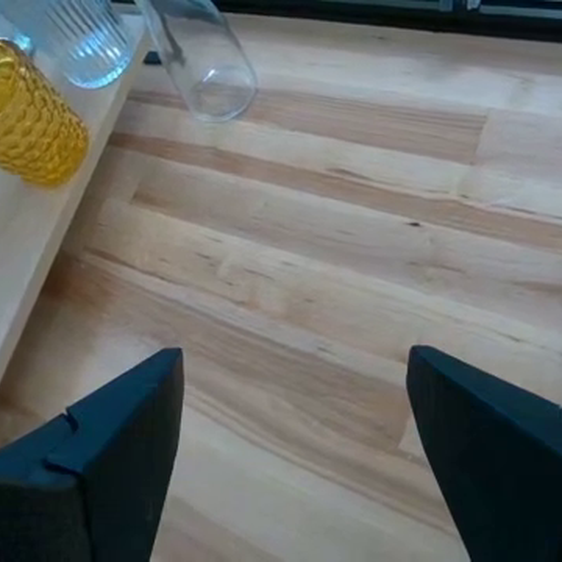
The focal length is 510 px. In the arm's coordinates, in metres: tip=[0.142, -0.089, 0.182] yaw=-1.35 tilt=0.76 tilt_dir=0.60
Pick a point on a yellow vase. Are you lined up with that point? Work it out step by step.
Yellow vase: at (0, 114)
Where the gripper would land if lowered vertically: (394, 423)
Gap right in the image: about -0.197 m
Gap up in the image: about 0.171 m
Image right, in the arm's axes = (cos(yaw), sin(yaw)) = (cos(-1.35), sin(-1.35)) = (0.219, -0.976)
Image up, in the arm's axes = (-sin(yaw), cos(yaw)) = (0.976, 0.219)
Move = gap right * image right + gap up * image up = -0.197 * (0.219, -0.976) + 0.171 * (0.976, 0.219) = (0.124, 0.230) m
Target = tip + move = (0.142, -0.089) + (0.124, 0.230) = (0.266, 0.141) m
Distance to move = sqrt(0.124^2 + 0.230^2) = 0.261 m
Lined up (within 0.02 m)? 0.261 >= 0.02, so no
